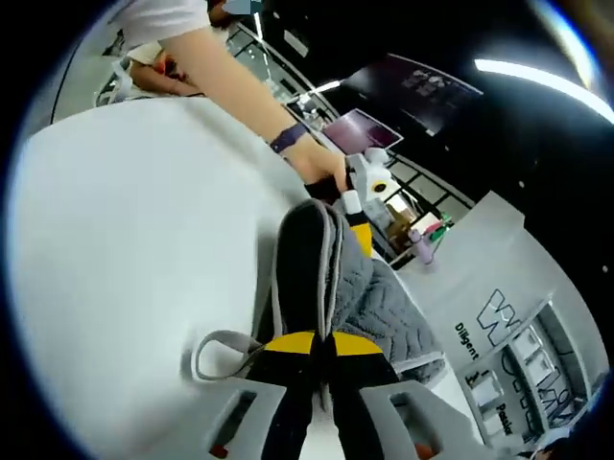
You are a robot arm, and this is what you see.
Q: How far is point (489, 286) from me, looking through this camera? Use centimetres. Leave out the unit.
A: 181.5
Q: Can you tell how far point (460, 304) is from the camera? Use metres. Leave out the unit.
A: 1.979
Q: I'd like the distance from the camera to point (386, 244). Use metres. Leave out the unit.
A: 2.488
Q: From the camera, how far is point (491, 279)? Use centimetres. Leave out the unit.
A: 182.2
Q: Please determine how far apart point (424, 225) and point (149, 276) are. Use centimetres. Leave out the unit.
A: 411.5
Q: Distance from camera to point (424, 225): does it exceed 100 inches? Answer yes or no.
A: Yes.
